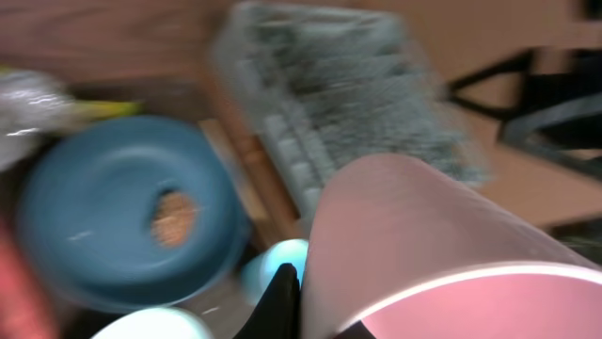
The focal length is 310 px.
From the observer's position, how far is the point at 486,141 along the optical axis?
0.811 m

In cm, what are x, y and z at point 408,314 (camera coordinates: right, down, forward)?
(3.8, 5.2, 10.9)

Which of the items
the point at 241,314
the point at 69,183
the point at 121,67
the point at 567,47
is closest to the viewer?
the point at 69,183

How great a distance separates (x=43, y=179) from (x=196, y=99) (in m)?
0.219

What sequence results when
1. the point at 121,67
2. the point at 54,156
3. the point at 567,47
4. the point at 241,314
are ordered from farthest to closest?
the point at 567,47 → the point at 121,67 → the point at 241,314 → the point at 54,156

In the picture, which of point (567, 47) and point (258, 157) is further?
point (567, 47)

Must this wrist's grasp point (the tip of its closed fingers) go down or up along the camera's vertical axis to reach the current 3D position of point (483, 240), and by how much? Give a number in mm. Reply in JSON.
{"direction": "up", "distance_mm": 20}

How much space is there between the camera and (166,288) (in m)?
0.315

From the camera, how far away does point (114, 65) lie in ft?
1.296

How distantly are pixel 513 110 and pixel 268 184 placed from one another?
1.065 feet

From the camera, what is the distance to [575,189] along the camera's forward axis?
0.725m

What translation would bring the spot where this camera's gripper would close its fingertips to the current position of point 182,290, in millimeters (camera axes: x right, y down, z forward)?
(-124, 90, 216)

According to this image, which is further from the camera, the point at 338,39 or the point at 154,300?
the point at 338,39

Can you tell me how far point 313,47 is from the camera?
64.0cm

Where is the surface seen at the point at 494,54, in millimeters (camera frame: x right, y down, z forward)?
(460, -278, 729)

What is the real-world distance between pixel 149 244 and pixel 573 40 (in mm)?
869

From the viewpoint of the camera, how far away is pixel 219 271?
0.326 meters

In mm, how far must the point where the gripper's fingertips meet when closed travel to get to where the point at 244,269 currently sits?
306

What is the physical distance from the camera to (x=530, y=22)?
0.665 meters

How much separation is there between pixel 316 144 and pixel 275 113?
132mm

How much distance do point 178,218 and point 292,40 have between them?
1.352 ft

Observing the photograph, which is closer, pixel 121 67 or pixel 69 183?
pixel 69 183

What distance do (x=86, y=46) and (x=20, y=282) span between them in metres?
0.283

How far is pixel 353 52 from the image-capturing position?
2.363 feet

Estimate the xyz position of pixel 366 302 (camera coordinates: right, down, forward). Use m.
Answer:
(0.011, 0.024, 0.055)

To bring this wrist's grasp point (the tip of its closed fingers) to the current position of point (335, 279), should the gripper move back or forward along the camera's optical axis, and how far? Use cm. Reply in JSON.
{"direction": "back", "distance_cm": 2.9}

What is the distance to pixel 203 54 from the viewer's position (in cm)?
49.1
